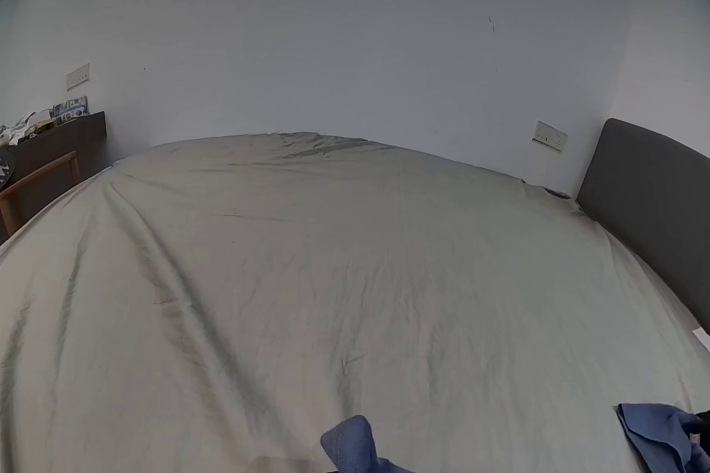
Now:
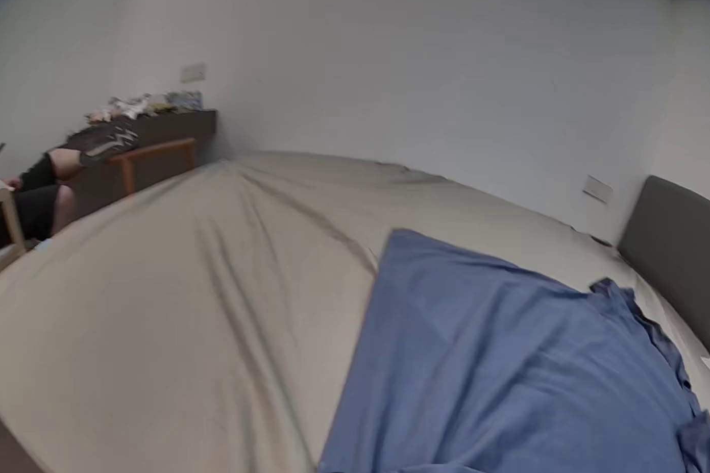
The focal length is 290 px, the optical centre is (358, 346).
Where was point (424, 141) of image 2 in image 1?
[336, 101]
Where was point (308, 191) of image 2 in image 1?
[167, 193]
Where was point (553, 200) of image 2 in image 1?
[498, 152]
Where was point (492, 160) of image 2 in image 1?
[421, 114]
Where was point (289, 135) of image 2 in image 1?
[181, 123]
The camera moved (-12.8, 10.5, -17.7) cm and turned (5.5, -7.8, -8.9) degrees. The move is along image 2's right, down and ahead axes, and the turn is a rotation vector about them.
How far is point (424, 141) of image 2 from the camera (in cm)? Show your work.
In image 1: (336, 101)
Lens distortion: too large to triangulate
Estimated depth ~ 110.8 cm
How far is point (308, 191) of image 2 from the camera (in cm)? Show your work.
In image 1: (167, 193)
Lens distortion: too large to triangulate
Estimated depth ~ 67.8 cm
